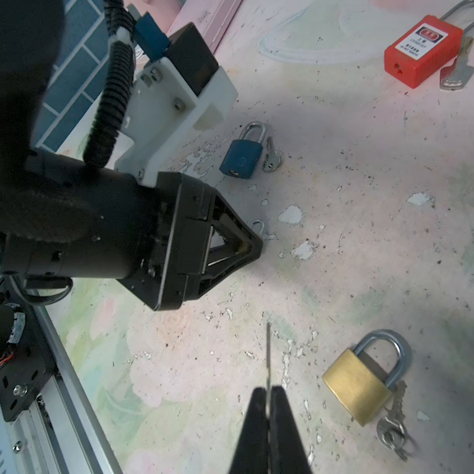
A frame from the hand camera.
Figure out the length of the small brass padlock near (360,390). Answer: around 5.6 centimetres
From the camera's point of view, which is nearer: the small brass padlock near (360,390) or the silver key near (273,158)? Answer: the small brass padlock
What's the depth of the red padlock near (426,48) in this frame? Answer: around 22.1 centimetres
Depth of the small blue padlock near (244,152) from the viewer? Answer: around 27.3 centimetres
